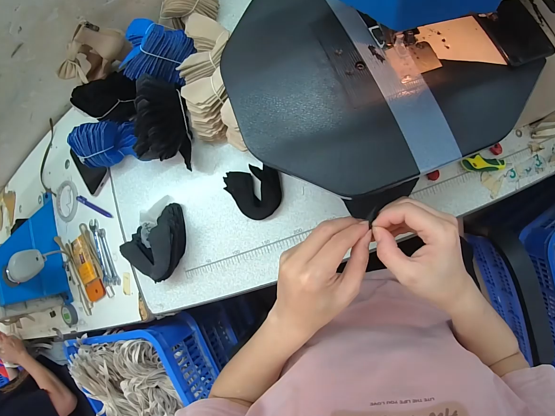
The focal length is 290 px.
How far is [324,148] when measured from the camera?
0.220 metres

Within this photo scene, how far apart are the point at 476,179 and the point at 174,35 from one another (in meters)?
0.518

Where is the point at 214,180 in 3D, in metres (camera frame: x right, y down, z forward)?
(-0.097, -0.042, 0.442)

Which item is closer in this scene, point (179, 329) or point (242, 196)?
point (242, 196)

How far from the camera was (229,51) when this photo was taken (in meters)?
0.243

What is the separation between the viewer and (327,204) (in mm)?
398

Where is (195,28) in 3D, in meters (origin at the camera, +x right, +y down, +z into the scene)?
(-0.129, -0.275, 0.373)

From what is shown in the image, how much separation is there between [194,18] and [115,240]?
0.436 meters

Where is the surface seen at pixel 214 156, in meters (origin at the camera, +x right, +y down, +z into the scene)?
(-0.098, -0.080, 0.443)

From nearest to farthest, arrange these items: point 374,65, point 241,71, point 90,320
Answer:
point 374,65 < point 241,71 < point 90,320

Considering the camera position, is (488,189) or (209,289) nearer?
(488,189)

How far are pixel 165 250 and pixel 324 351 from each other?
26.8cm

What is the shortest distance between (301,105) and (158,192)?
33.8 cm

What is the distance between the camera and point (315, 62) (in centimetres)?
22.3

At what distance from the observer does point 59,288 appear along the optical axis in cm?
57.7

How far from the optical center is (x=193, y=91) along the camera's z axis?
35.5cm

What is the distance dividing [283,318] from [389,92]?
0.723ft

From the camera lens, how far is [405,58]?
203mm

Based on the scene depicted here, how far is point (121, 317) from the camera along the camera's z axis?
0.506 m

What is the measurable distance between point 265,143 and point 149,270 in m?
0.312

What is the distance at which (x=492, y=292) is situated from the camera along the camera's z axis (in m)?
0.877

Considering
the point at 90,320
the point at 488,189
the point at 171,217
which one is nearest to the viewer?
the point at 488,189

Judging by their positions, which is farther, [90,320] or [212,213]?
[90,320]
